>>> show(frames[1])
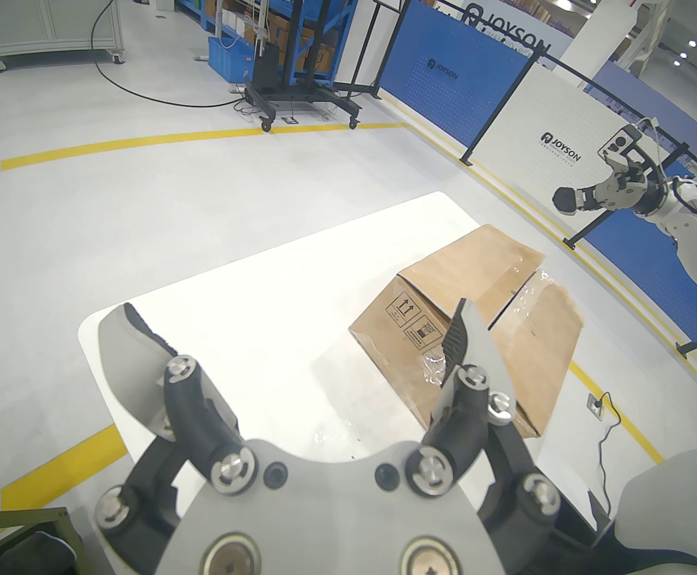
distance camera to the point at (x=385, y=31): 2.8 m
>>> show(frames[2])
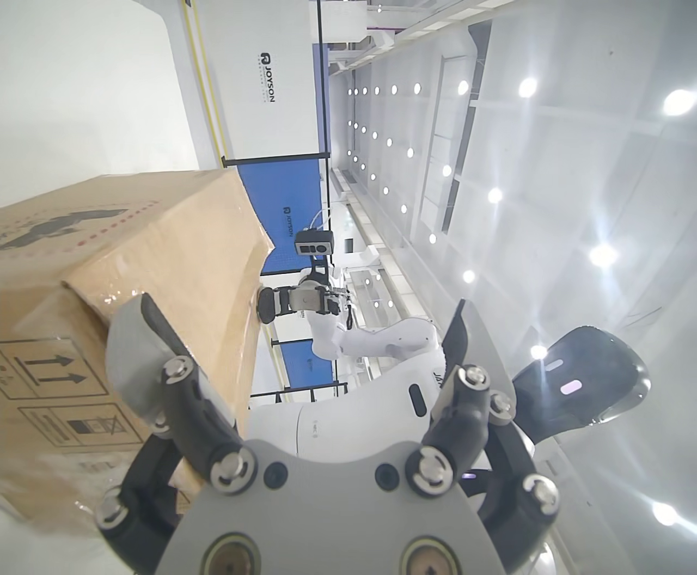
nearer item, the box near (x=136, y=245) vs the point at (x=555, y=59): the box near (x=136, y=245)
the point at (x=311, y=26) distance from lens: 2.1 m
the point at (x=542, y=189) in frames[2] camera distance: 4.0 m
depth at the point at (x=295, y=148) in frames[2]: 2.7 m
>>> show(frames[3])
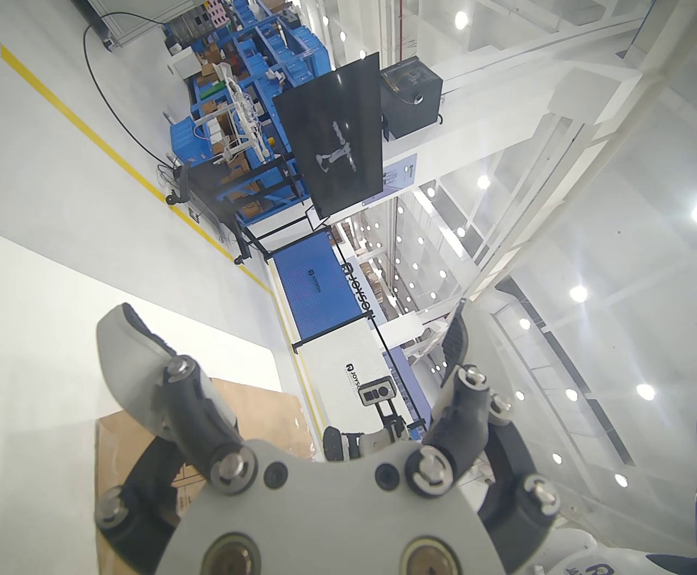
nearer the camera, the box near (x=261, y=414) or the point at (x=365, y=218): the box near (x=261, y=414)
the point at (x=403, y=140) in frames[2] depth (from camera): 6.3 m
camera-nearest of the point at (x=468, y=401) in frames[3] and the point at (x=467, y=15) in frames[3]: the point at (x=468, y=401) in frames[3]
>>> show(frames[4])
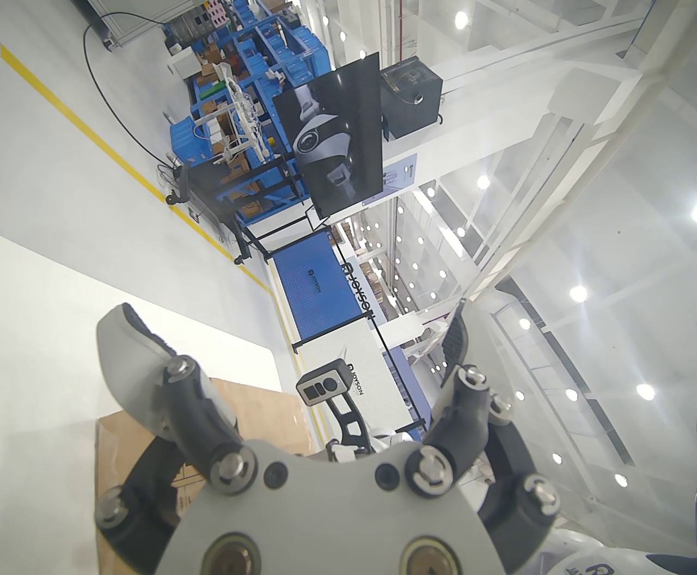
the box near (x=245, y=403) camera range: 0.3 m
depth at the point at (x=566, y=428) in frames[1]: 1.2 m
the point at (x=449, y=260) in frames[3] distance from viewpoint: 6.0 m
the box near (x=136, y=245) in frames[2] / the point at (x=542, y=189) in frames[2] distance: 5.4 m
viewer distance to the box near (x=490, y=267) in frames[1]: 0.4 m
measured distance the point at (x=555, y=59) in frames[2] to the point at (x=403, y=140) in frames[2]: 3.2 m
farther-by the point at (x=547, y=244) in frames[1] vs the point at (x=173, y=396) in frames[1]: 2.3 m
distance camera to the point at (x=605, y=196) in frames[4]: 3.8 m
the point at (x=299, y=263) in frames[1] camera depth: 0.5 m
